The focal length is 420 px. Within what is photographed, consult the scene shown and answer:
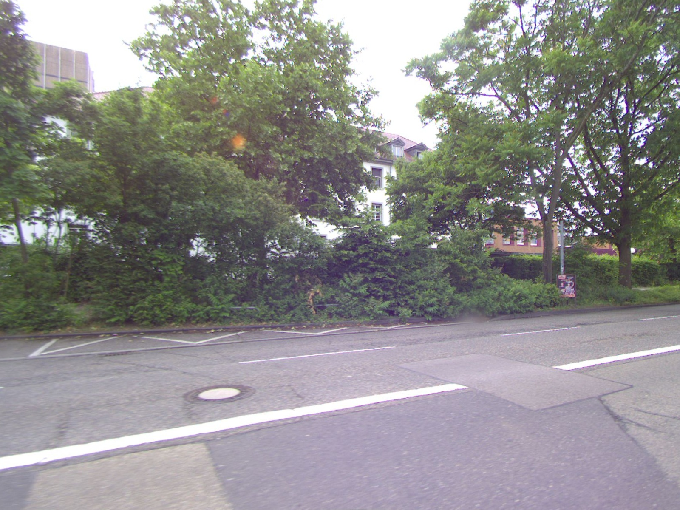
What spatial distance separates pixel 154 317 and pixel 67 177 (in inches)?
145

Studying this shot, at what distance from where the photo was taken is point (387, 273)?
13.6m

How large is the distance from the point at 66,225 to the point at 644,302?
20943 mm

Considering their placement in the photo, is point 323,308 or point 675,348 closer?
point 675,348

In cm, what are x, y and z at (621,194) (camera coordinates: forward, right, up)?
(1964, 1367, 282)

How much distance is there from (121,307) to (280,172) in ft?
27.3

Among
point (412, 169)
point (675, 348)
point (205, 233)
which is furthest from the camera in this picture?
point (412, 169)

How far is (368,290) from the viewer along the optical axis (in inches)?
536

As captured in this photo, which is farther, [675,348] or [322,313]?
[322,313]

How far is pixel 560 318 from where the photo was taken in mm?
12158

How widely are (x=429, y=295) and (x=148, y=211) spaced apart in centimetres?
838

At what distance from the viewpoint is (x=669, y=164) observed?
1961 centimetres

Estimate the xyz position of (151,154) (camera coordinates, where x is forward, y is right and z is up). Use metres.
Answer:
(11.30, -4.96, 2.56)

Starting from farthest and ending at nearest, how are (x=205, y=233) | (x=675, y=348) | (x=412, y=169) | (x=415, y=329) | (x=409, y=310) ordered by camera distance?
1. (x=412, y=169)
2. (x=409, y=310)
3. (x=205, y=233)
4. (x=415, y=329)
5. (x=675, y=348)

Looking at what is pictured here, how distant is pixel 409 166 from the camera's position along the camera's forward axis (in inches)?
1062

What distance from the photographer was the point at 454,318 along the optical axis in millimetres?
13196

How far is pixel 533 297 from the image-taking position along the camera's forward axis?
15056mm

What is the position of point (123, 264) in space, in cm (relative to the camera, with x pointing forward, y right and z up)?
(1107, -555, -23)

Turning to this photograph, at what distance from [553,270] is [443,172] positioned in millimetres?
7618

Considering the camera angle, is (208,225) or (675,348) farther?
(208,225)

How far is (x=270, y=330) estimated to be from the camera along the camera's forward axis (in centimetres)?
1093

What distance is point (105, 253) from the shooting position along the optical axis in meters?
10.6

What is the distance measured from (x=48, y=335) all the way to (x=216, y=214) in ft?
15.5
